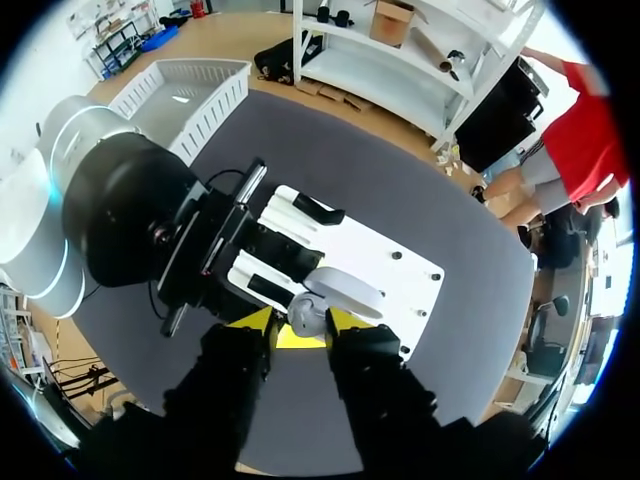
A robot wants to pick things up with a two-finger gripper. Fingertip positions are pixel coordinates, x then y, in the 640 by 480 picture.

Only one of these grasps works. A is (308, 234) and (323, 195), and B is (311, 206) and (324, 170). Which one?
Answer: A

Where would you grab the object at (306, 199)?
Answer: [[310, 227], [323, 201]]

